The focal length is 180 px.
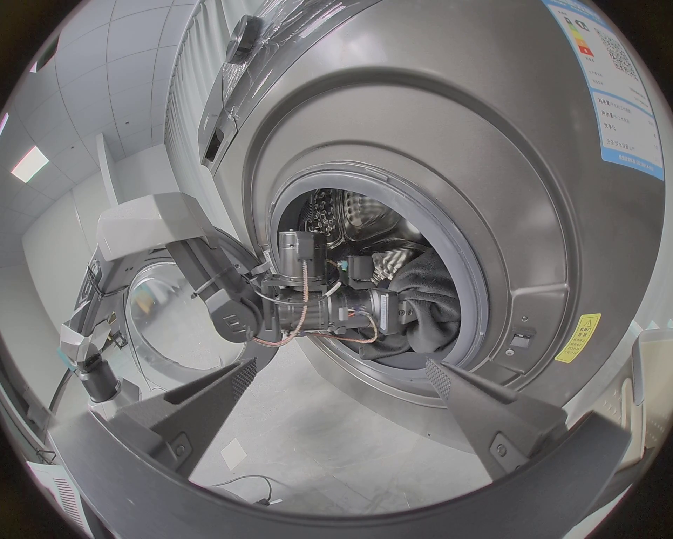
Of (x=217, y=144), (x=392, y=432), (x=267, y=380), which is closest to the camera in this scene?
(x=217, y=144)

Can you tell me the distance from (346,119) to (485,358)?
0.815ft

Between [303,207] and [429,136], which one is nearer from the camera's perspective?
[429,136]

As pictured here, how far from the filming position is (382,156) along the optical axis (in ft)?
0.387

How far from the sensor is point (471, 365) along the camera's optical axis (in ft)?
0.509

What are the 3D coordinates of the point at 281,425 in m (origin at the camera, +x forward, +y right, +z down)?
(0.488, -0.188, 0.533)

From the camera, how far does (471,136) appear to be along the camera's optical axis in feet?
0.239

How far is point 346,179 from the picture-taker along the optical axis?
0.141 metres

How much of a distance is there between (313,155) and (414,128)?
98 millimetres

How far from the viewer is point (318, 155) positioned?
0.152 meters

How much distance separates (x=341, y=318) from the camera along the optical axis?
0.702 feet

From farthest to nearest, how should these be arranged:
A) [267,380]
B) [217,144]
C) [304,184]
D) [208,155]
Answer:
[267,380] → [208,155] → [217,144] → [304,184]

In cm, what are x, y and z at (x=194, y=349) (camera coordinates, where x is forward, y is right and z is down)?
(35.1, -34.7, 19.7)

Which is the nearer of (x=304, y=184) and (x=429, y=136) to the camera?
(x=429, y=136)

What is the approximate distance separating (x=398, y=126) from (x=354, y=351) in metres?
0.346

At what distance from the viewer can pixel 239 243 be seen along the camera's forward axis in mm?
328

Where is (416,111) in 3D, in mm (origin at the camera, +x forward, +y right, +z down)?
(84, 48, -96)

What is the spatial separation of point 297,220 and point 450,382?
28.5cm

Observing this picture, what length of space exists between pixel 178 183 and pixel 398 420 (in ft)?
14.607

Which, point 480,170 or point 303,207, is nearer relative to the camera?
point 480,170

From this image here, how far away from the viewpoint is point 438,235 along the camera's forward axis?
118mm

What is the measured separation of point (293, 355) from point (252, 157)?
2.617 ft

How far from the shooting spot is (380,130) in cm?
10.6
